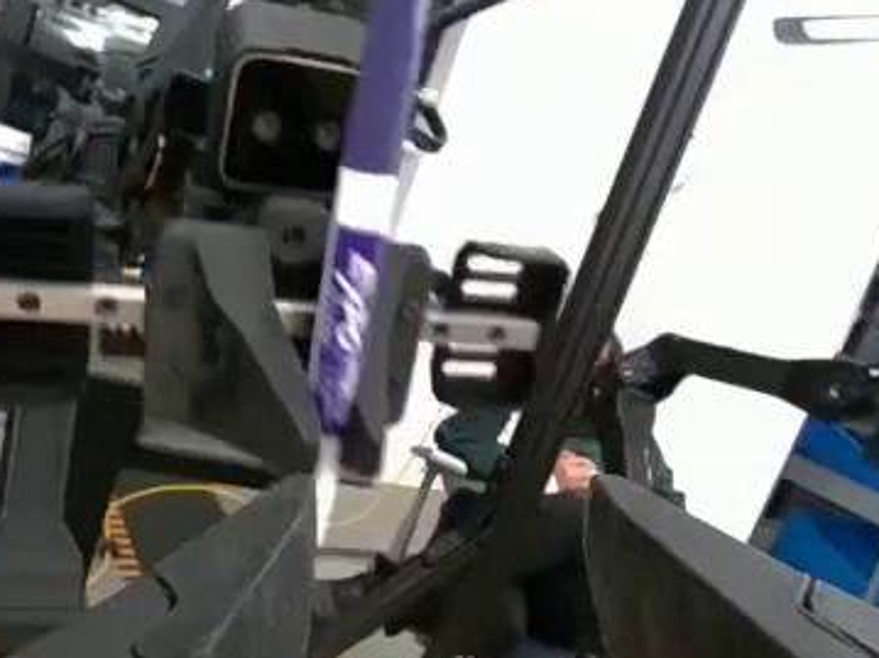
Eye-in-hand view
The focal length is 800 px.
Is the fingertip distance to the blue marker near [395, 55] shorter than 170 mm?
Yes.
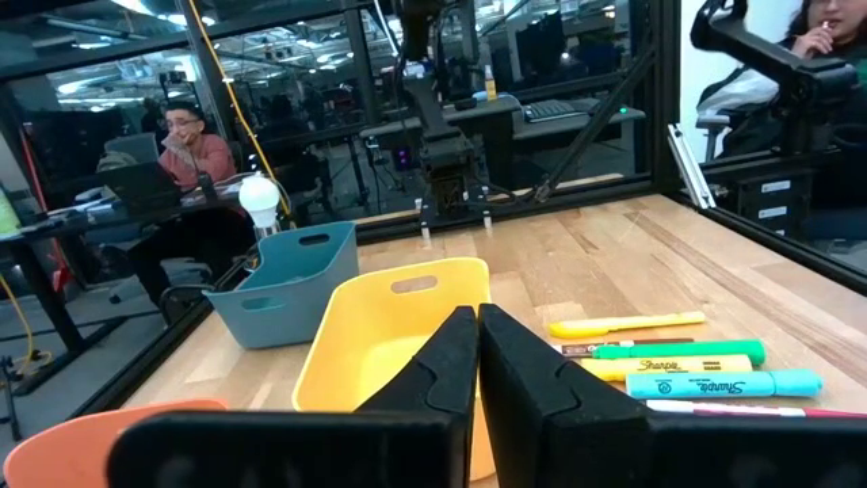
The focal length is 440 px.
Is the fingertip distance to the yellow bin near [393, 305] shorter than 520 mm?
Yes.
